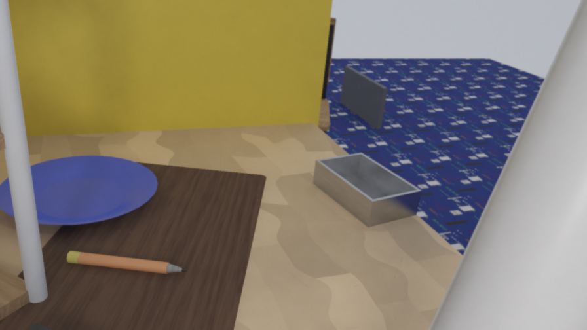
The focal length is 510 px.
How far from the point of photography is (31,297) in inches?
21.61

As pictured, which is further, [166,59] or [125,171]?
[166,59]

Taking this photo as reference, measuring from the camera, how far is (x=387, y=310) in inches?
23.44

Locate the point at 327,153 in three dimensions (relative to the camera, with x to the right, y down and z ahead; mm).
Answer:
(67, -22, 1005)

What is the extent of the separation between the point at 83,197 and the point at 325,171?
1.224 feet

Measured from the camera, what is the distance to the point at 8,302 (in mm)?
528

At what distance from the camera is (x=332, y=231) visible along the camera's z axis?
2.439ft

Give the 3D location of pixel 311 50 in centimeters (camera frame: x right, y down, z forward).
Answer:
(3.8, -24.3, 108.2)

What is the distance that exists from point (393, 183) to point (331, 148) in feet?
0.723

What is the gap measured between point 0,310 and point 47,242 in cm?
14.1

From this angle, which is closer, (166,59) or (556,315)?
(556,315)

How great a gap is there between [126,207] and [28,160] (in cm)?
23.9

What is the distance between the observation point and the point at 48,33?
2.920 ft

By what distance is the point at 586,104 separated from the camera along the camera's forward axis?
184 millimetres

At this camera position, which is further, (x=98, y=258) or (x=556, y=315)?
(x=98, y=258)

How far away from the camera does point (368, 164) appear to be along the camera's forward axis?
35.00 inches

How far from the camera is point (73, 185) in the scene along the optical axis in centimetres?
78.4
